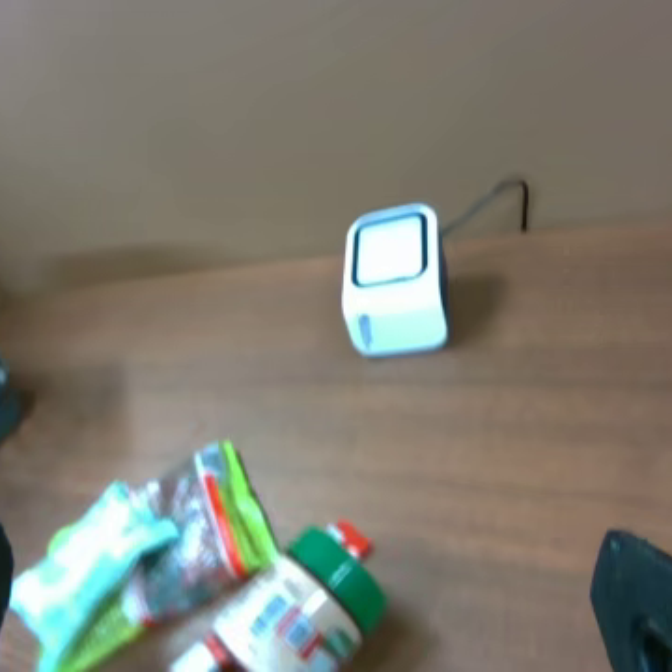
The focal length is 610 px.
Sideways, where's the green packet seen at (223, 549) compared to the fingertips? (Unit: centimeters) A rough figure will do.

left: 6

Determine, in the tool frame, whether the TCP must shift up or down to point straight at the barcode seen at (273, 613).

down

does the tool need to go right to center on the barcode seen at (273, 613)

No

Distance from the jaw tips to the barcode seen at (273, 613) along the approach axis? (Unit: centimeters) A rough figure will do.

16

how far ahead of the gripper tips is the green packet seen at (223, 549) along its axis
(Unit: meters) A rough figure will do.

0.25

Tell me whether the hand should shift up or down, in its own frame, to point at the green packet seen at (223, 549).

down

